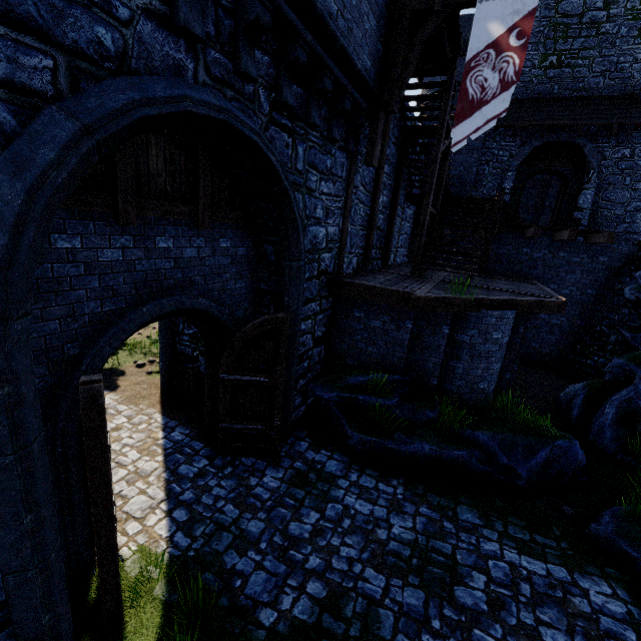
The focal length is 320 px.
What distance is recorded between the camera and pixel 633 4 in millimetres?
12469

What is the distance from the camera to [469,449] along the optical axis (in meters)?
7.17

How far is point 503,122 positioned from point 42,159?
17.5m

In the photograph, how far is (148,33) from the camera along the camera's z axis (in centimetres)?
326

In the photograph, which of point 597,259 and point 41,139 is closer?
point 41,139

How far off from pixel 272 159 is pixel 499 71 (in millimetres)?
5199

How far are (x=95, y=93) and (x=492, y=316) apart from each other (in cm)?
881

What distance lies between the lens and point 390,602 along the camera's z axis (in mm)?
4551

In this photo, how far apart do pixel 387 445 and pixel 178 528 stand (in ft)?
14.5

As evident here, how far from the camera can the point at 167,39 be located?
3.45 m

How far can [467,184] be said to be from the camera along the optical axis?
16.0 meters

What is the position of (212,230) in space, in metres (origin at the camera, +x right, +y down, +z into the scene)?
(-1.98, -1.65, 5.89)

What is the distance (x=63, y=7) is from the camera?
104 inches

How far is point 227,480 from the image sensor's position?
266 inches

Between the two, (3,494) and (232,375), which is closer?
(3,494)

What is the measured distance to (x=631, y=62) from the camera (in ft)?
42.0

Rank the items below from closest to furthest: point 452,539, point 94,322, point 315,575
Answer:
point 94,322 < point 315,575 < point 452,539

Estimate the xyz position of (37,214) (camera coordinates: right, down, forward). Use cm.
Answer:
(-228, -85, 258)

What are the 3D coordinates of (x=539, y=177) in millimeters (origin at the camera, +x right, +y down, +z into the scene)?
(13294, -8670, 19469)

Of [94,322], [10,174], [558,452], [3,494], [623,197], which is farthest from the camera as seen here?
[623,197]

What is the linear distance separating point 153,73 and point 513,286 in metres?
12.0

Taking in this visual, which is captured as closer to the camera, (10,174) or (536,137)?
(10,174)

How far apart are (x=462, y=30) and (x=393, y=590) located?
2525 cm
